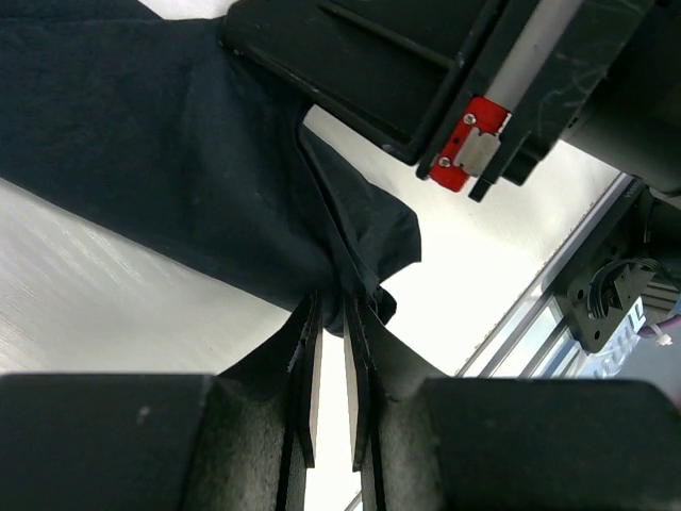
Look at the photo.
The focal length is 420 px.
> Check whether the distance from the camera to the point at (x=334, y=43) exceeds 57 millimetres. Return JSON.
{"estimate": true}
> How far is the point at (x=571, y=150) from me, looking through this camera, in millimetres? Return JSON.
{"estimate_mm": 243}
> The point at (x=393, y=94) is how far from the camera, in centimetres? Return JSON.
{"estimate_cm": 10.7}
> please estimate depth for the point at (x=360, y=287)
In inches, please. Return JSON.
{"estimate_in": 6.4}
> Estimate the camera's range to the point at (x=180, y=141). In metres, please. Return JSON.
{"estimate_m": 0.131}
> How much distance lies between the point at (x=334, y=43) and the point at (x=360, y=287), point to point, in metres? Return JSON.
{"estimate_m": 0.087}
